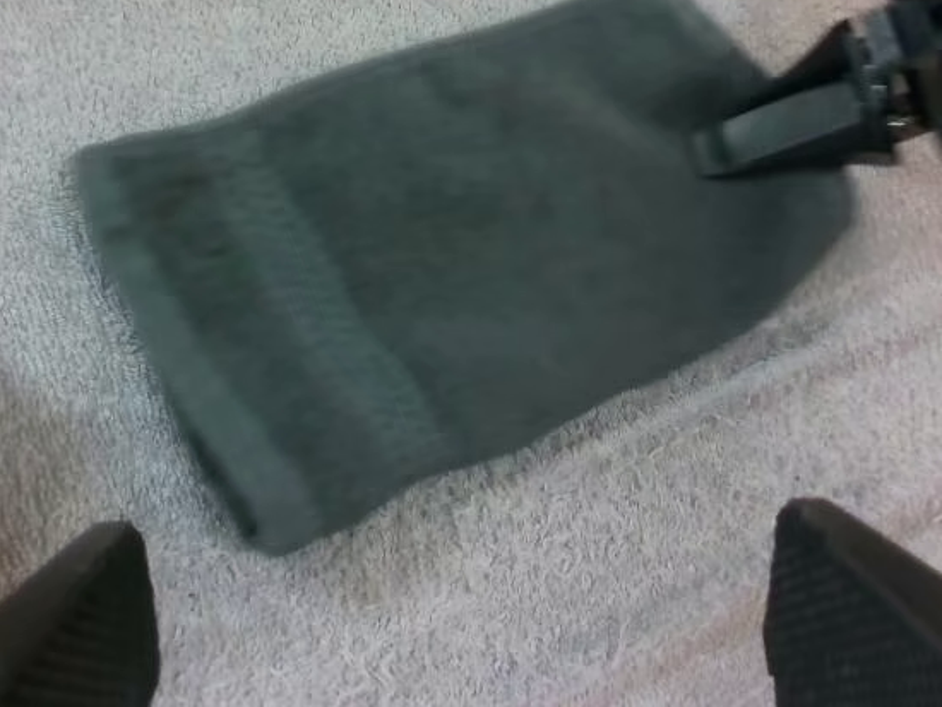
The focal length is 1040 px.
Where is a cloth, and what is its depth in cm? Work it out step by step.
Location: (387, 271)
Edge pixels: (398, 55), (564, 421)
Span in pixels = sqrt((564 - 398)^2 + (421 - 55)^2) = 402 px
Physical span ≈ 14.2 cm
Depth = focal length * physical span / span in pixels = 1040 * 14.2 / 402 = 36.7 cm
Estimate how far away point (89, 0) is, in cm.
32.9
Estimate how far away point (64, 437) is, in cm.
28.6
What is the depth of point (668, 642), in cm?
34.7
